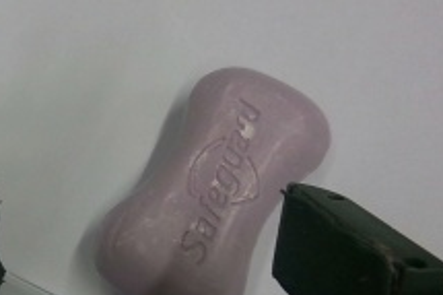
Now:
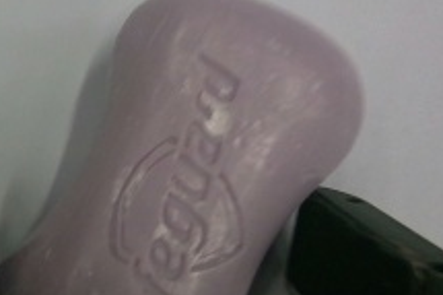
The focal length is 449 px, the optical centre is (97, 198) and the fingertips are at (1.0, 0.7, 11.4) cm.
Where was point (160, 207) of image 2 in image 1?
[215, 171]
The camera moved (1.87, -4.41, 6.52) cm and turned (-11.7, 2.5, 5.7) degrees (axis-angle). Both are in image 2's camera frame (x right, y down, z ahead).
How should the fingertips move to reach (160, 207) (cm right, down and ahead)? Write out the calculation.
Same point in image 1: (215, 171)
Lens distortion: small
Without the rotation = (215, 171) rotated by (11.7, -2.5, -5.7) degrees = (190, 66)
Disparity in y = 66 − 207 = -141 px
Pixels from centre = 66 − 198 = -132 px
Depth = (focal length × move down − pixels from centre × move ahead) / disparity = (449 × (-4.41) − (-132) × 6.52) / (-141) = (-1980.09 − (-860.64)) / (-141) = -1119.45 / (-141) = 7.9 cm
Right of the camera = (x − centre x) × depth / focal length = (160 − 97) × 7.9 / 449 = 1.1 cm
Down from the camera = (y − centre y) × depth / focal length = (207 − 198) × 7.9 / 449 = 0.2 cm
Offset = (right, down, depth) − fingertips = (1.1, 0.2, 7.9) − (1.0, 0.7, 11.4) = (0.1, -0.5, -3.5) cm
Between the fingers? maybe
